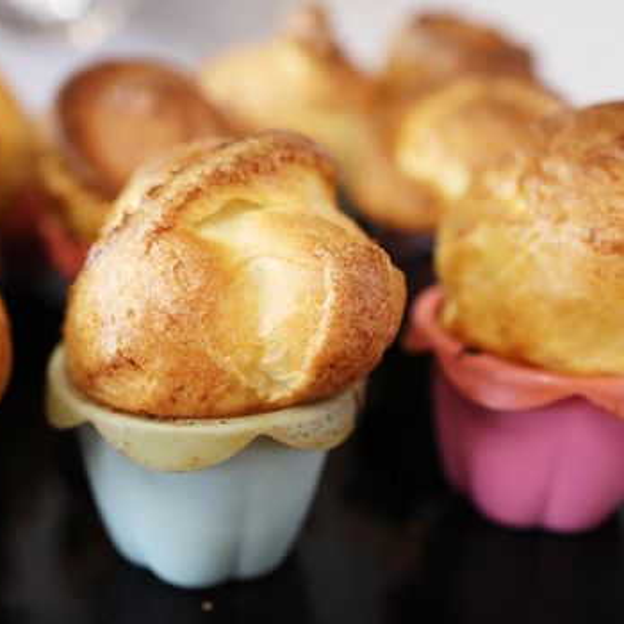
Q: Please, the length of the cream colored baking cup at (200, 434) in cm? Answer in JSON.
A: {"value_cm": 6.9}
